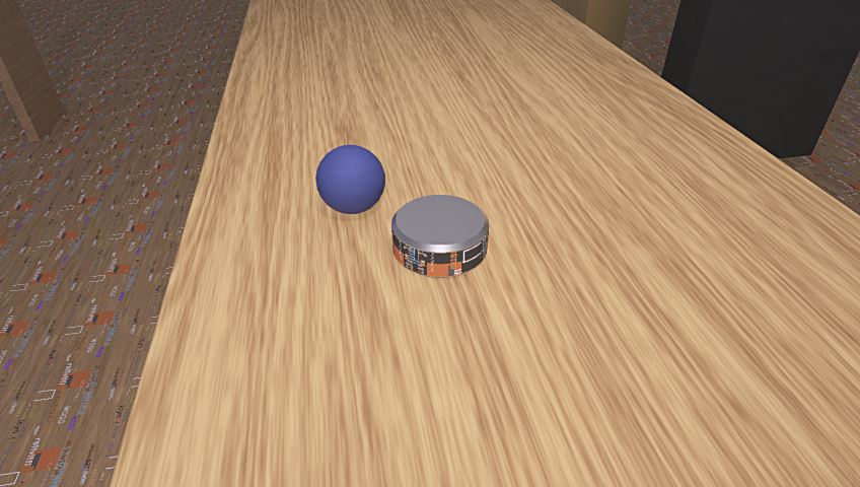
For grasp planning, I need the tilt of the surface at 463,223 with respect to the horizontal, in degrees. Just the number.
0
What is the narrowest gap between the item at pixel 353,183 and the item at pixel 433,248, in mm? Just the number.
34
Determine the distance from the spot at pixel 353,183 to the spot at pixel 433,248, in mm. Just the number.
108
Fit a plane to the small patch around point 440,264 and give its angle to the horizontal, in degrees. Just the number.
90
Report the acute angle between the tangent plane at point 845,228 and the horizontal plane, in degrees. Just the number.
0
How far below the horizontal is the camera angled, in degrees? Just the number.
37
